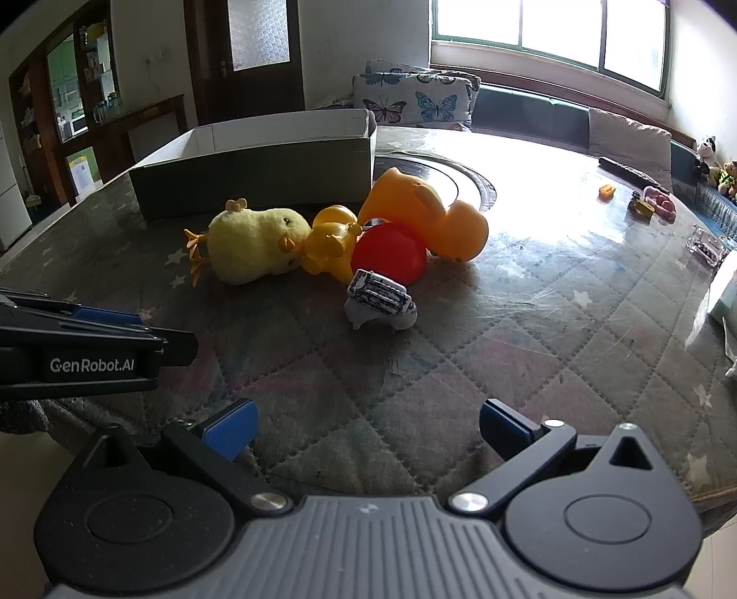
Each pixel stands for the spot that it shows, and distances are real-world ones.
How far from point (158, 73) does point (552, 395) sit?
287.5 centimetres

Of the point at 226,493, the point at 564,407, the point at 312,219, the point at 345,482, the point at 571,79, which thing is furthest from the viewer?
the point at 571,79

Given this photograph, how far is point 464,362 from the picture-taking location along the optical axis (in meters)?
0.182

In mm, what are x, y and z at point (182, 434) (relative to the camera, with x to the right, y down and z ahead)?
(-48, 30, 75)

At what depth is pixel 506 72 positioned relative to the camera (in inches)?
71.81

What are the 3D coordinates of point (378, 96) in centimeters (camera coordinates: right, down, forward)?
(5.1, -109.2, 143.2)

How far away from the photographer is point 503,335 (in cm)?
19.6

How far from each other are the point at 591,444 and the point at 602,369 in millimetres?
128

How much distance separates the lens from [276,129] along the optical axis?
17.05 inches

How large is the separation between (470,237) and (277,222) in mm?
131

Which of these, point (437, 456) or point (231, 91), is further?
point (231, 91)

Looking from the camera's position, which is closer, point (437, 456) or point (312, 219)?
point (437, 456)

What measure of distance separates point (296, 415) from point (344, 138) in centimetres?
25.0

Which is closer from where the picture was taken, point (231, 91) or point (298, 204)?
point (298, 204)

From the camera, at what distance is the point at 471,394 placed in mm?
166

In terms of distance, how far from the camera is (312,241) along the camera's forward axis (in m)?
0.217

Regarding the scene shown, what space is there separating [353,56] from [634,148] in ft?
5.589

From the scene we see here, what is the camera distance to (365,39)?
1485 mm

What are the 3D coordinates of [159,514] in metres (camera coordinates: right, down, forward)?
(-0.037, 0.035, 0.045)

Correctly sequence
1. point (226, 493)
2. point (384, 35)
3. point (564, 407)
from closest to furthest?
point (226, 493) → point (564, 407) → point (384, 35)

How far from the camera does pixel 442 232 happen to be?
0.745 ft

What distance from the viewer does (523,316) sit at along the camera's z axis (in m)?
0.206

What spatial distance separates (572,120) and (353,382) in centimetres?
205.4
